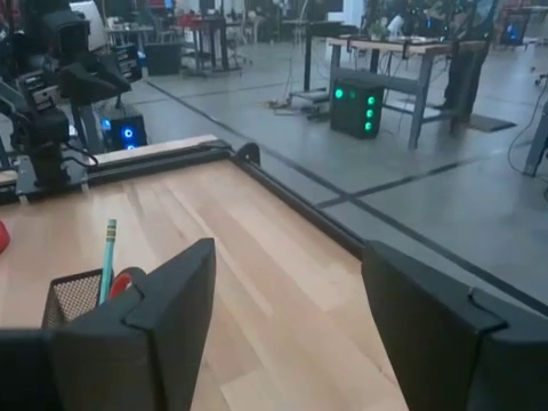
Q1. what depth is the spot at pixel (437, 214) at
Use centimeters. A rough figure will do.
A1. 243 centimeters

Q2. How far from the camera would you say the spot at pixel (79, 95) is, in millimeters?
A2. 515 millimeters

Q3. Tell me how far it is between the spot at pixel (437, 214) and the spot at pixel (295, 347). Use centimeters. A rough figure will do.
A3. 229 centimeters

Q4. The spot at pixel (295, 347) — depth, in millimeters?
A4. 381 millimeters

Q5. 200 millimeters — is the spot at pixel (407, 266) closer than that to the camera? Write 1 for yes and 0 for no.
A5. 1

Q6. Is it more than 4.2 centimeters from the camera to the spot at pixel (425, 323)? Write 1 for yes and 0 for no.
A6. 1

